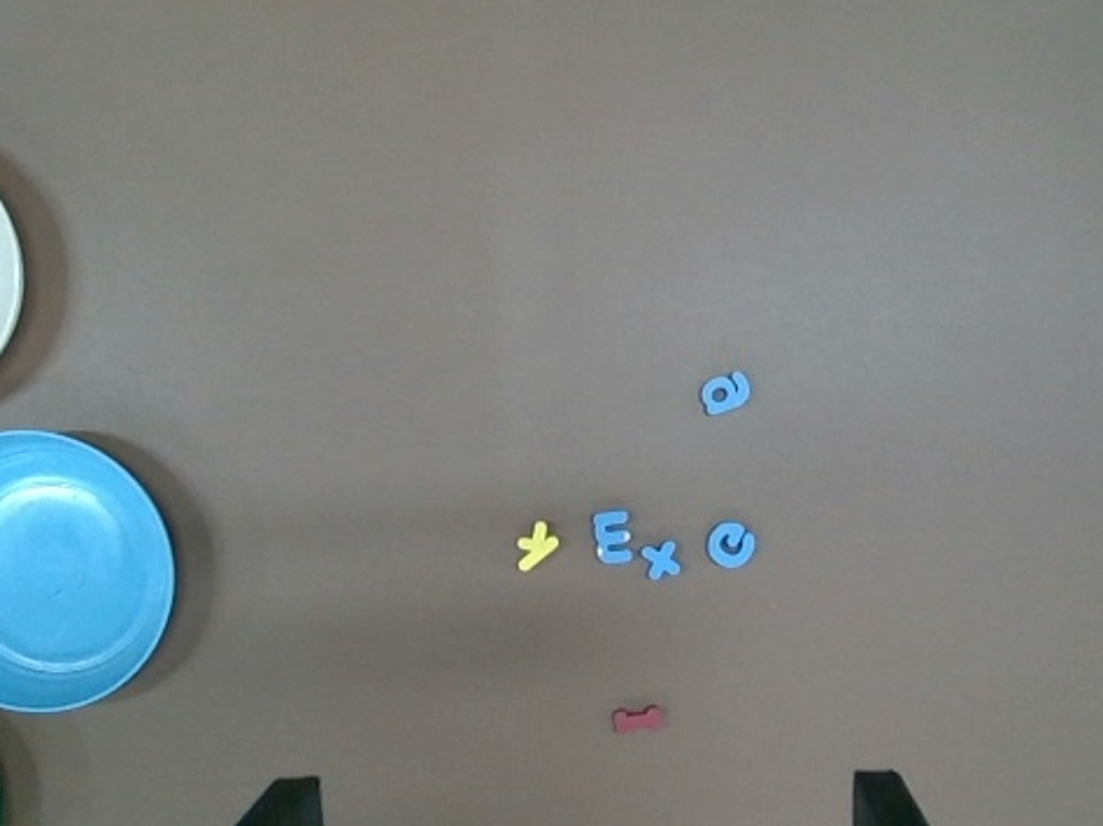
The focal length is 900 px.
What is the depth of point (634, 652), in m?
0.643
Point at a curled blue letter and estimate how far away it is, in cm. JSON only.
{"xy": [731, 545], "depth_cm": 63.3}
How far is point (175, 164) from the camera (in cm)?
62.1
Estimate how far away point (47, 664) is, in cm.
64.2
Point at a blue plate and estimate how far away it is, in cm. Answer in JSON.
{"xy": [33, 550], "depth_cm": 63.8}
